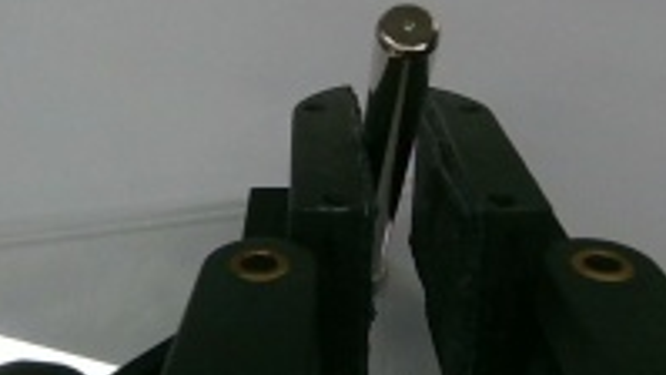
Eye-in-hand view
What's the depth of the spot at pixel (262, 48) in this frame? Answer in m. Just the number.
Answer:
0.148
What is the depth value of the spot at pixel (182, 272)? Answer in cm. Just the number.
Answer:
12.7
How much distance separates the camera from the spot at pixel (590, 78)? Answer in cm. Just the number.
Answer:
14.5
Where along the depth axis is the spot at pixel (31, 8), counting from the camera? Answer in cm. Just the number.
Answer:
15.2
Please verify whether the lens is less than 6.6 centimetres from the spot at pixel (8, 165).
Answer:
nope
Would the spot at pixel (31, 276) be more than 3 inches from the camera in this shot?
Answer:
yep
